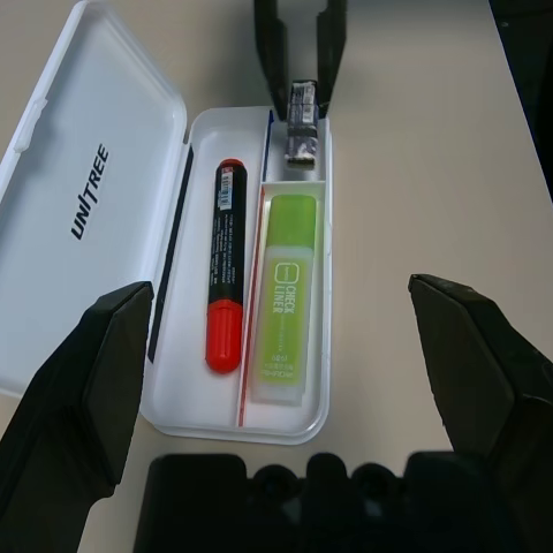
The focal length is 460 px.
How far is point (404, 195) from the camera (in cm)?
25.4
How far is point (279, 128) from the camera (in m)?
0.284
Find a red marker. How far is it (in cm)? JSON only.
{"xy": [229, 202], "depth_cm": 24.2}
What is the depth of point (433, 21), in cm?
32.9
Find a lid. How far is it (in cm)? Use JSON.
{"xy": [76, 213], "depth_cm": 19.6}
